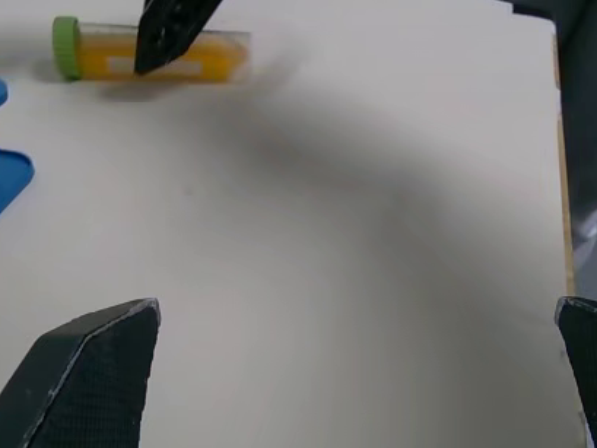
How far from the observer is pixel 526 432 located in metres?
0.186

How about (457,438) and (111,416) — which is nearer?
(111,416)

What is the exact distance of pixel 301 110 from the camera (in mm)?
362

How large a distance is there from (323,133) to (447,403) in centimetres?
19.1

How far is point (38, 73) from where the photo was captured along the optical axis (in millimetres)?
368

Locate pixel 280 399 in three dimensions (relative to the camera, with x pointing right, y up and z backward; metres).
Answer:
(-0.006, -0.058, -0.188)

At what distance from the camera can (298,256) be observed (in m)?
0.250

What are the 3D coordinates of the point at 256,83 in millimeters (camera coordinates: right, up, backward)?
(-28, 91, -385)

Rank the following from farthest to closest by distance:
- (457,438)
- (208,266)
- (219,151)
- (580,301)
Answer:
(219,151) > (208,266) > (457,438) > (580,301)

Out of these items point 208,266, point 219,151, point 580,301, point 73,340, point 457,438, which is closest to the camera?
point 73,340

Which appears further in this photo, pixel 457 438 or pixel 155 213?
pixel 155 213

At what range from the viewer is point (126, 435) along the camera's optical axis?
8.2cm

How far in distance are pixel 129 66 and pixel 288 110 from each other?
10.4cm

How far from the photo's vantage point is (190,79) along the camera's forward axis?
0.380 m

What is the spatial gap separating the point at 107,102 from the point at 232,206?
0.124 metres

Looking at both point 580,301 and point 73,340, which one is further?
point 580,301

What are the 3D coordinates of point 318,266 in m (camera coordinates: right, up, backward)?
(0.009, -0.018, -0.246)

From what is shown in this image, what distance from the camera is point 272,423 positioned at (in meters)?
0.180

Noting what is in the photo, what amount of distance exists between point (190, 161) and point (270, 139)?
50 millimetres

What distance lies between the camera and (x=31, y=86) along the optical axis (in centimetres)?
35.3

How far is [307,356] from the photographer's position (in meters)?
0.204

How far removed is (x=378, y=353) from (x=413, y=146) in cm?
16.6

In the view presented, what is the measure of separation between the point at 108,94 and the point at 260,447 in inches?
10.02
